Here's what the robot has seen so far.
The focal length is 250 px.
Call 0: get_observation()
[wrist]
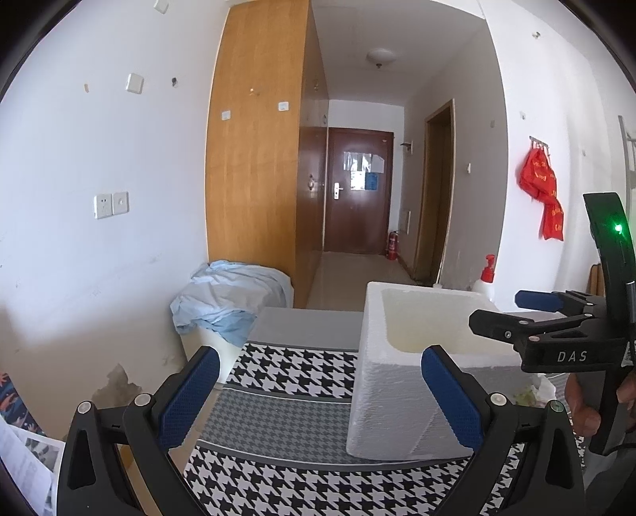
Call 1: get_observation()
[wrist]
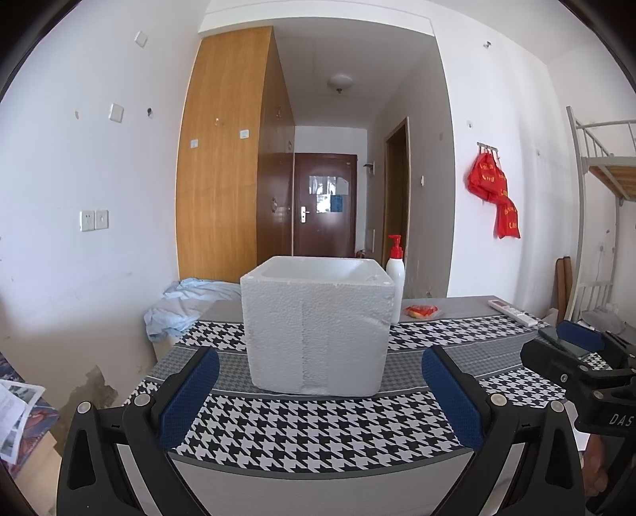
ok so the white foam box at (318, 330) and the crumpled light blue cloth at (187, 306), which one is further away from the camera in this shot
The crumpled light blue cloth.
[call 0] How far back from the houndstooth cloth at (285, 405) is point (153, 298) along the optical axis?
About 64.3 cm.
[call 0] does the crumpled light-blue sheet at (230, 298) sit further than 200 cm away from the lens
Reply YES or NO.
NO.
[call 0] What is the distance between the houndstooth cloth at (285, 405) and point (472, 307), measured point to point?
About 29.8 cm.
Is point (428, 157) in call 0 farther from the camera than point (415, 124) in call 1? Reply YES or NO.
YES.
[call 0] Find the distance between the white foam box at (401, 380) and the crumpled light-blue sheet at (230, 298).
About 109.3 cm.
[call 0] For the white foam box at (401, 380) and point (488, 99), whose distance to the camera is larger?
Point (488, 99).
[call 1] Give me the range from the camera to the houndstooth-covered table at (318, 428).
About 24.7 cm.
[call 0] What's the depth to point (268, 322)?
About 52.7 cm.
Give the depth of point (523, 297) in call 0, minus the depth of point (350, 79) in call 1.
-181.1 cm.
